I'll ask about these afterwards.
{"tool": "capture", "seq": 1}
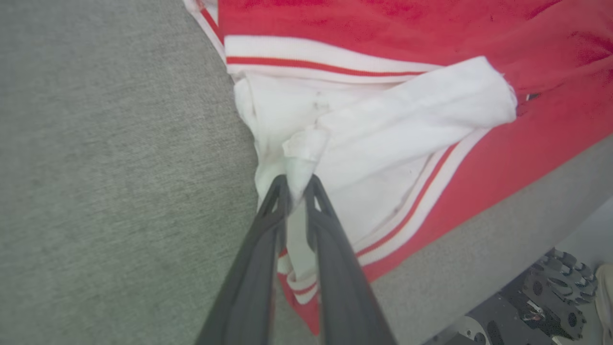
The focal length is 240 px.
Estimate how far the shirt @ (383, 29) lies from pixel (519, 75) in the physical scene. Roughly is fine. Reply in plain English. Best guess: 11 centimetres.
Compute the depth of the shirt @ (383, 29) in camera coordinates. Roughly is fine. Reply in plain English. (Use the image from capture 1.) Around 15 centimetres.
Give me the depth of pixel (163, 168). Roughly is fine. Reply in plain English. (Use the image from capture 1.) The depth is 12 centimetres.
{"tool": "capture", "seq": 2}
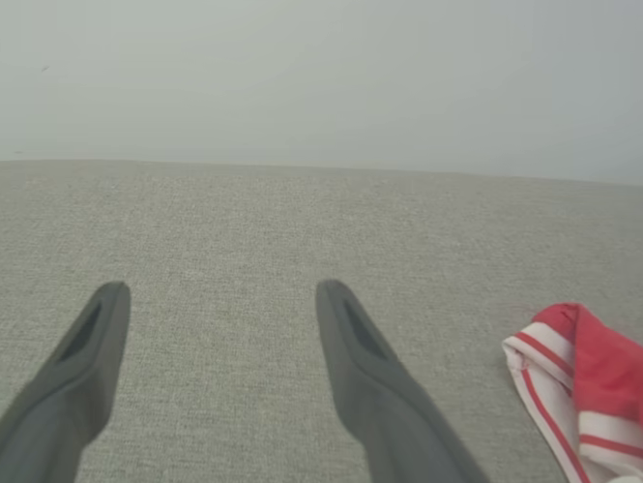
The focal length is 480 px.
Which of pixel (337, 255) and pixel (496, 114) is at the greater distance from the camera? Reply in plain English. My answer is pixel (496, 114).
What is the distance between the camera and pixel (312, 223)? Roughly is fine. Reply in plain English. 35 centimetres from the camera.
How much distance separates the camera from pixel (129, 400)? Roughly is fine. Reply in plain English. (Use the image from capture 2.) Depth: 20 centimetres.
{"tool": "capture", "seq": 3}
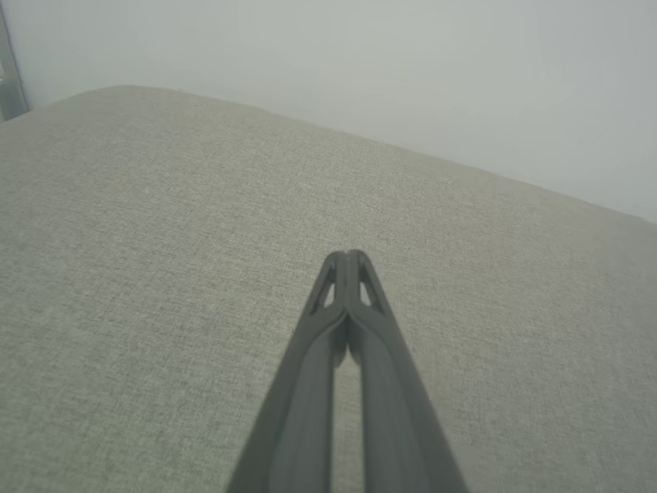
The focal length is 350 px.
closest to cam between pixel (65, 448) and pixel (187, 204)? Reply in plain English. Pixel (65, 448), it seems.
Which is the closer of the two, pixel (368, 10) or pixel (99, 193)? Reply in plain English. Pixel (99, 193), I think.
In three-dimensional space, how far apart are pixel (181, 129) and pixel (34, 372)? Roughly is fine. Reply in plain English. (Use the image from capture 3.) approx 27 centimetres
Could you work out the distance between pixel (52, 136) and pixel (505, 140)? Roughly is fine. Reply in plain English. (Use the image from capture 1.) Straight line: 27 centimetres.
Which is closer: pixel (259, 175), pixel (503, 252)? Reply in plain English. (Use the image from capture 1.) That's pixel (259, 175).
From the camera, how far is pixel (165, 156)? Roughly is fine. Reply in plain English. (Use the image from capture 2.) Depth: 61 centimetres.
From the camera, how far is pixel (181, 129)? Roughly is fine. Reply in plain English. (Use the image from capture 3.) Its depth is about 38 centimetres.
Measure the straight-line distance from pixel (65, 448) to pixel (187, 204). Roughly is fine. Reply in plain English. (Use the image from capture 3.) The distance is about 17 centimetres.
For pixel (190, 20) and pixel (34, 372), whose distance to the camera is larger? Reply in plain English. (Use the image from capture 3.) That would be pixel (190, 20).
